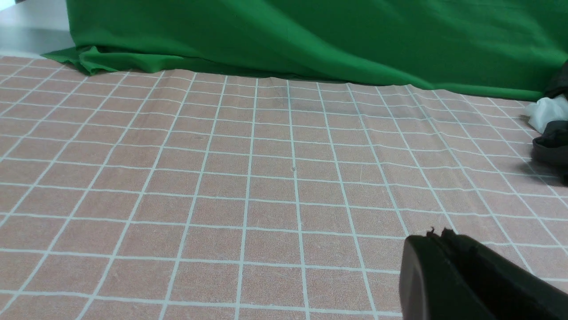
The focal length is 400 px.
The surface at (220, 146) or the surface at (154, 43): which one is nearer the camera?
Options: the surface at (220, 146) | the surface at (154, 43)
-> the surface at (220, 146)
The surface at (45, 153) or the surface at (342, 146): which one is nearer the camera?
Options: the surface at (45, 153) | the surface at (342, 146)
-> the surface at (45, 153)
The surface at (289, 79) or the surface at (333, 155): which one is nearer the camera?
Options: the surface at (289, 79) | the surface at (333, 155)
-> the surface at (333, 155)
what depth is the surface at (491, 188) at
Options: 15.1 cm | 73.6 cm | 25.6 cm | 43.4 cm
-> 43.4 cm
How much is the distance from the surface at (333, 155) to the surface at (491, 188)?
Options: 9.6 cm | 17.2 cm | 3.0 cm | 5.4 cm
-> 17.2 cm
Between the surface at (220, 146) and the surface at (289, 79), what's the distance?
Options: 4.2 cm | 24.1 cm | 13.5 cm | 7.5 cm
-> 24.1 cm
